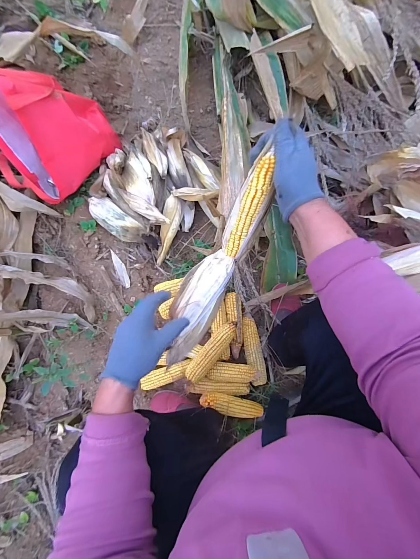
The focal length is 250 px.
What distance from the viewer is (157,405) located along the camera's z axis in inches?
27.78

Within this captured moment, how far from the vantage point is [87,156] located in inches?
29.89

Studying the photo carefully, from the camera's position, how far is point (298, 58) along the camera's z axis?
65.3cm

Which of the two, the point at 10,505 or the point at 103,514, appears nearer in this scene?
the point at 103,514

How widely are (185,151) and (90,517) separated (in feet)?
2.677

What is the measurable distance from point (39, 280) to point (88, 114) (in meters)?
0.505

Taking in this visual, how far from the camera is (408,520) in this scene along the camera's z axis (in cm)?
16.1

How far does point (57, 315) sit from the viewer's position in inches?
30.40

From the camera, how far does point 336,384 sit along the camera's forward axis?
0.397 meters

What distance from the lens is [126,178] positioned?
28.94 inches

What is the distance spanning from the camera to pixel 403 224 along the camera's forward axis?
53.9 cm

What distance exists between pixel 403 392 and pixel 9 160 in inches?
38.87

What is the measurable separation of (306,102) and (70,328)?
3.026 ft

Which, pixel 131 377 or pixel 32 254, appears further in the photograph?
pixel 32 254

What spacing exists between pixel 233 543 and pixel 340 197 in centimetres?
65.9

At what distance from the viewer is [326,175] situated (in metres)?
0.626

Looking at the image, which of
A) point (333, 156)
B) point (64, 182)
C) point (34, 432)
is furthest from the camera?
point (34, 432)

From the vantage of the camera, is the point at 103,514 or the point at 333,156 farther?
the point at 333,156

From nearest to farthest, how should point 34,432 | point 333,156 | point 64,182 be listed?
point 333,156 → point 64,182 → point 34,432

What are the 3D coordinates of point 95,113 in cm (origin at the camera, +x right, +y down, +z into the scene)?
(-34.6, -50.1, 78.0)

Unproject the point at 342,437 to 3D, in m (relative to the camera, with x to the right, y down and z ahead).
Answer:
(0.148, 0.177, 0.282)

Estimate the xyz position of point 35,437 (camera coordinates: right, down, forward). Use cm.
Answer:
(-66.3, 60.4, 97.3)

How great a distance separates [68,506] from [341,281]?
0.415 metres
